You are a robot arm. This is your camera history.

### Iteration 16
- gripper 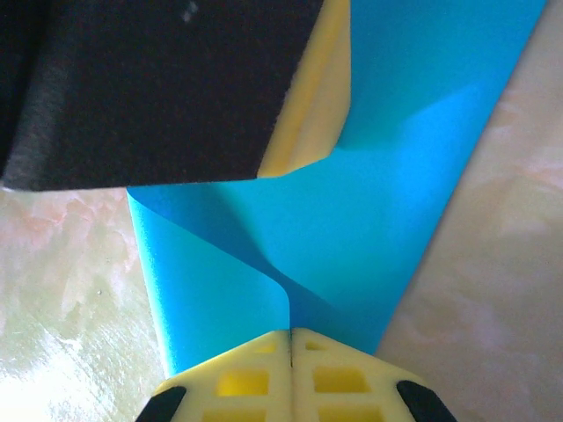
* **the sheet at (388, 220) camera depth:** 8.9 centimetres.

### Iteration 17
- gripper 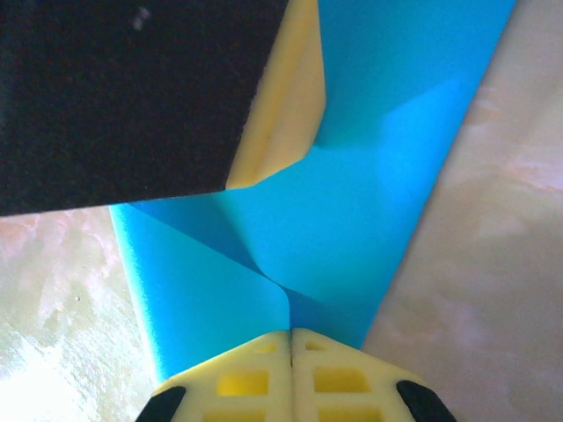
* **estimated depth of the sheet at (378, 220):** 8.8 centimetres.
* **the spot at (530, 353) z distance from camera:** 7.3 centimetres.

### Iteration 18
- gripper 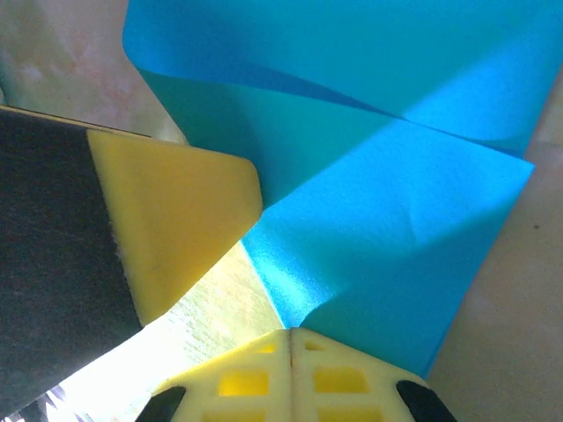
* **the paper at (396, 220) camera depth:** 7.0 centimetres.
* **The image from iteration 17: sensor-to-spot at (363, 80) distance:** 9.0 centimetres.
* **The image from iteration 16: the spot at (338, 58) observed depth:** 6.4 centimetres.
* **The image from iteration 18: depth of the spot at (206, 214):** 7.0 centimetres.
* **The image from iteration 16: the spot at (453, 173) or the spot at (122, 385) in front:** The spot at (453, 173).
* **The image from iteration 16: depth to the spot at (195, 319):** 11.5 centimetres.
